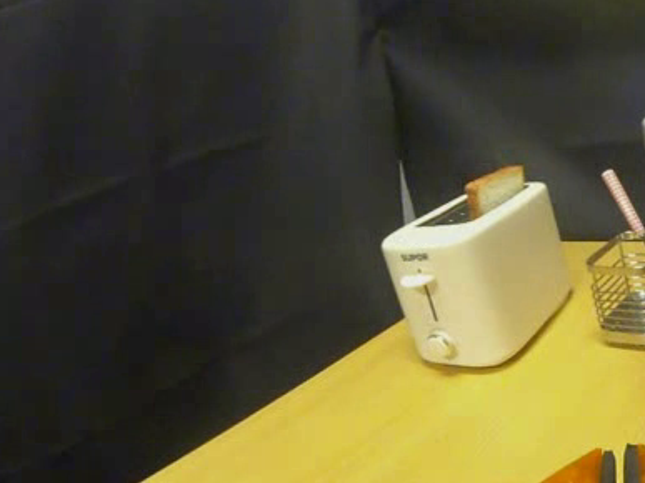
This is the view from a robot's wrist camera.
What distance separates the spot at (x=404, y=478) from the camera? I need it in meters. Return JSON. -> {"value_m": 0.403}
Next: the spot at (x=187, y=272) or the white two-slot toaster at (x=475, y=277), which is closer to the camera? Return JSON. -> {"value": "white two-slot toaster at (x=475, y=277)"}
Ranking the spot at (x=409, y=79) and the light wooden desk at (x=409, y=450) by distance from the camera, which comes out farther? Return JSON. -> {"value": "spot at (x=409, y=79)"}
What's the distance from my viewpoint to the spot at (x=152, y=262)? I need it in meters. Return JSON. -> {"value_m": 0.881}
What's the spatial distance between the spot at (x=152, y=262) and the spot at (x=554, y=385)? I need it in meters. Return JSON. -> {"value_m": 0.667}
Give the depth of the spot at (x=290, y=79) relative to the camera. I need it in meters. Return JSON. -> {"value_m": 0.965}
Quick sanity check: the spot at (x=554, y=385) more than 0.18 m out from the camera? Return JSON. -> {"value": true}
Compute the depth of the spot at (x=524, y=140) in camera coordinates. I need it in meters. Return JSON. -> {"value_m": 0.855}
